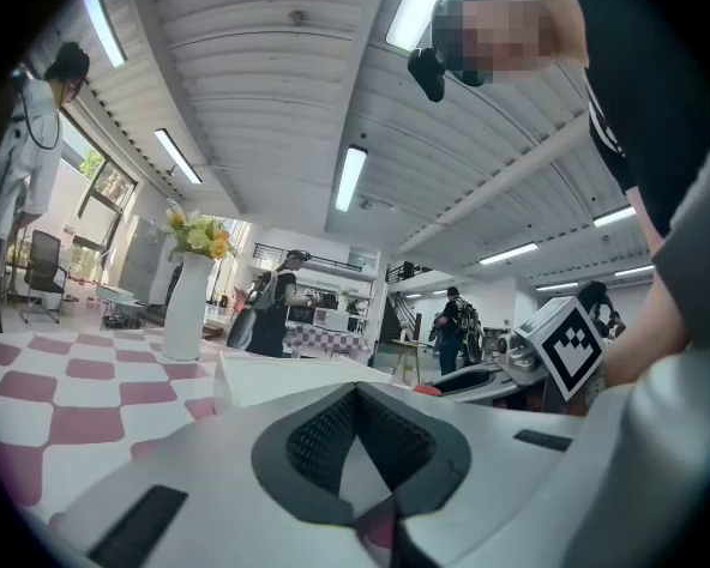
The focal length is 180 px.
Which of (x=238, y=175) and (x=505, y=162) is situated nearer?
(x=505, y=162)

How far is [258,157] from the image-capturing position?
2208mm

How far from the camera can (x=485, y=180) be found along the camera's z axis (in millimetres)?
1887

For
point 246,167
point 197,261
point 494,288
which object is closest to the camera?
point 197,261

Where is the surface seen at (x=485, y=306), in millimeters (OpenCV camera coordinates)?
(3963, 664, 4782)

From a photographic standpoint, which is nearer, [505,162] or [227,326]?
[505,162]

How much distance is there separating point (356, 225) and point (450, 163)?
93.34 inches

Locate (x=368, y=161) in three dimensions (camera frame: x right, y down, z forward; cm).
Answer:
(17.4, -161.4, 211.4)

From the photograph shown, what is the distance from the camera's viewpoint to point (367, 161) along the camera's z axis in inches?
83.38

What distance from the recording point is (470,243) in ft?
11.658

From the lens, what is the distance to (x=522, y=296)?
3.982 meters

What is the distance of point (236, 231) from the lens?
483.4 cm

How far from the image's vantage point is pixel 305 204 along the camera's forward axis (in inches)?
130.97

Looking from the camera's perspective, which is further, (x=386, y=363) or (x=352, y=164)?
(x=386, y=363)

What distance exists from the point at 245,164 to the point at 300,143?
3.783 ft

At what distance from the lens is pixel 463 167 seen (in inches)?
71.57

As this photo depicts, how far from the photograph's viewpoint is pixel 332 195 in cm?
298.1

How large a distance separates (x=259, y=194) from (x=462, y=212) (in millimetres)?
3633

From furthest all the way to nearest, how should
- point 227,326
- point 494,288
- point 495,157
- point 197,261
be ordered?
point 494,288, point 227,326, point 495,157, point 197,261

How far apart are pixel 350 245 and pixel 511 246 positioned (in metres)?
3.585

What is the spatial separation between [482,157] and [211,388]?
2.747 m

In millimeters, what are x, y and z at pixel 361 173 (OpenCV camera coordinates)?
(88, -1584, 2356)

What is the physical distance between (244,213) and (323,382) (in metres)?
4.666
